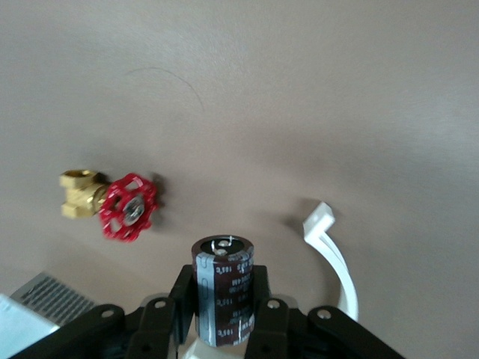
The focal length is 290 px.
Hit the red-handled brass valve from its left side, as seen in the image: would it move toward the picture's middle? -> yes
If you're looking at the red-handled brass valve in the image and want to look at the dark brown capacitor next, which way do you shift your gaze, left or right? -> right
